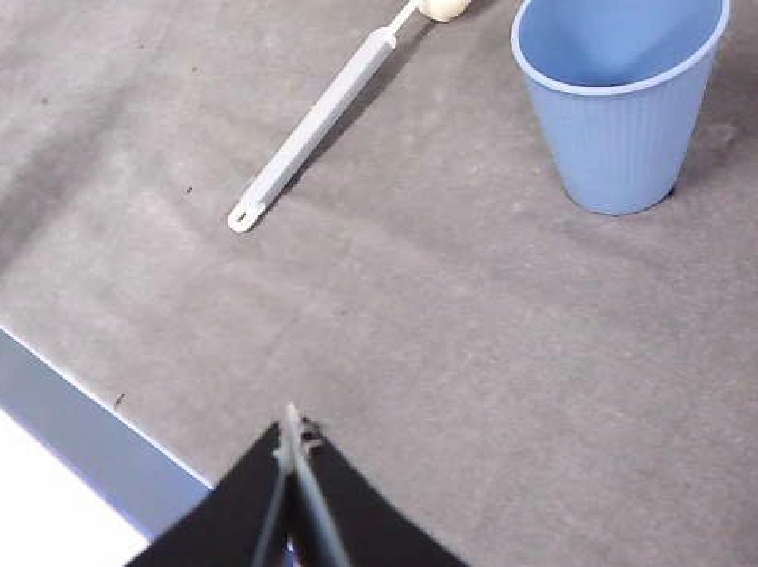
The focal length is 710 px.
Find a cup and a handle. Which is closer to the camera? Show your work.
Cup: pixel (614, 38), depth ≈ 34.3 cm
Handle: pixel (275, 176), depth ≈ 46.0 cm
Comparison: 34.3 < 46.0
Answer: cup
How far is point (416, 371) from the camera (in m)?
0.38
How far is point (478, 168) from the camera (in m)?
0.42
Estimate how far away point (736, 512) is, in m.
0.29
